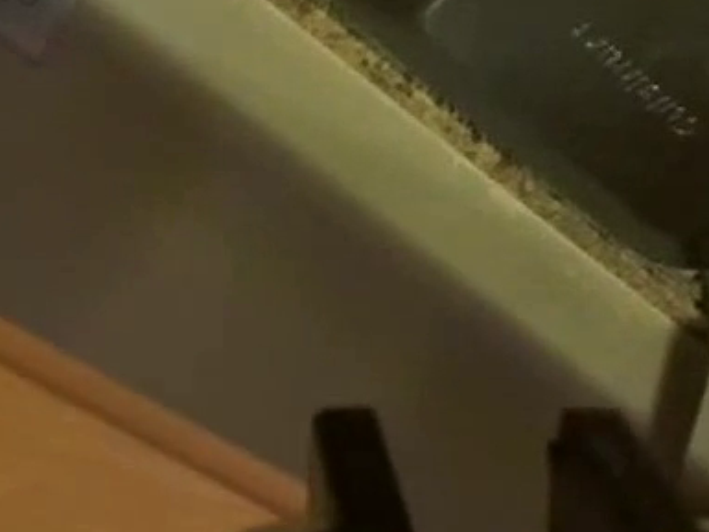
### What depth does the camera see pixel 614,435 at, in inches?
Pixel 614,435 appears at a camera distance of 6.4 inches.

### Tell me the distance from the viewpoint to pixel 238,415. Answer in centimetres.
In camera coordinates, pixel 238,415 has a depth of 70.4 centimetres.

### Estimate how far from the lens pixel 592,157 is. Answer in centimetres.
The depth of pixel 592,157 is 70.3 centimetres.

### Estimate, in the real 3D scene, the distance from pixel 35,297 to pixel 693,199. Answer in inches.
The straight-line distance between pixel 35,297 and pixel 693,199 is 13.0 inches.

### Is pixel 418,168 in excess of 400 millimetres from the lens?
Yes.

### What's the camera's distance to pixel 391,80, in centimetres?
From the viewpoint of this photo, pixel 391,80 is 80.3 centimetres away.

